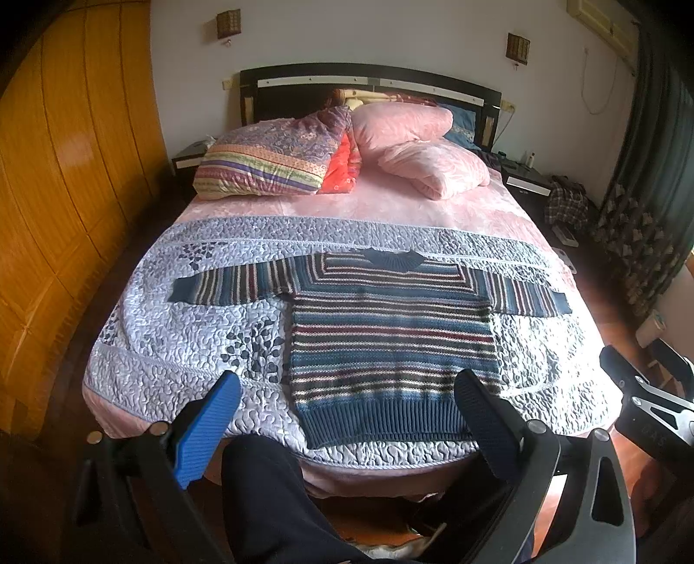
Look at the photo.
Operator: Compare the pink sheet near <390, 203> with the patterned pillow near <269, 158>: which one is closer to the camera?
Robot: The patterned pillow
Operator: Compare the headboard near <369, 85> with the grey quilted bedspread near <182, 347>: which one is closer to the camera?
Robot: The grey quilted bedspread
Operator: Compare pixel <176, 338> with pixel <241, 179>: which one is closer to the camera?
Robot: Pixel <176, 338>
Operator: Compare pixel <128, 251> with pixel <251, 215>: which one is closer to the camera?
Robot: Pixel <251, 215>
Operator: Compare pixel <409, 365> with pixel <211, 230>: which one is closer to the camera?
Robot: Pixel <409, 365>
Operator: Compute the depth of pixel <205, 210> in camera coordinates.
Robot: Roughly 102.0cm
